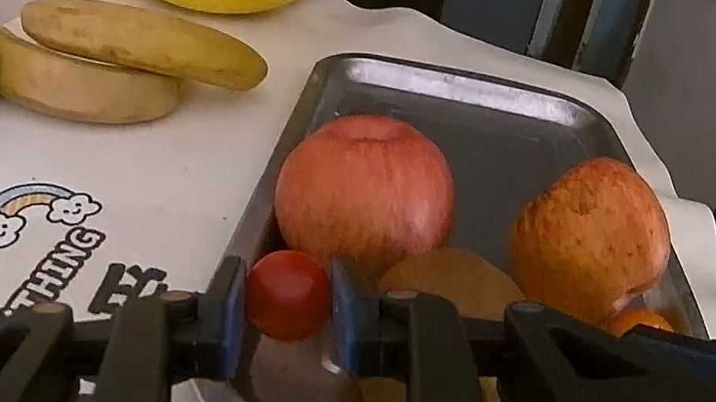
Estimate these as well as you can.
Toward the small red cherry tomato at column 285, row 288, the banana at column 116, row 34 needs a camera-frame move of 8.4 centimetres to the right, 8.6 centimetres down and 13.3 centimetres back.
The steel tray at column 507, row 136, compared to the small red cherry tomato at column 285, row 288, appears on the right side in the image.
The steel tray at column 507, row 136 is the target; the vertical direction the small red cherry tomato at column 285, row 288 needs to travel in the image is up.
